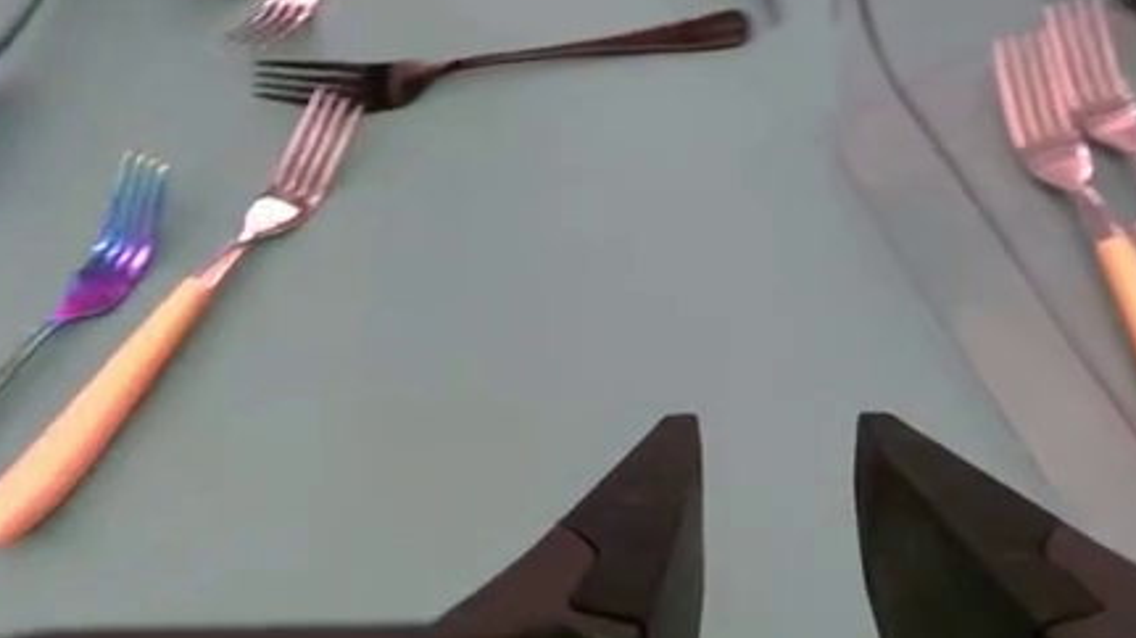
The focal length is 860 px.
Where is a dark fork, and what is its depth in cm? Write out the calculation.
Location: (386, 85)
Opposite edges: (254, 93), (746, 40)
Apparent span = √((746 - 254)² + (93 - 40)²) = 495 px
Physical span ≈ 21.6 cm
Depth = focal length · physical span / apparent span = 860 · 21.6 / 495 = 37.5 cm
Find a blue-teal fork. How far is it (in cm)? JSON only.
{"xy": [127, 206], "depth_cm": 34.4}
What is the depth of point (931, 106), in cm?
34.7
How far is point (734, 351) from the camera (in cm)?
31.2
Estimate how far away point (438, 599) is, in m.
0.281
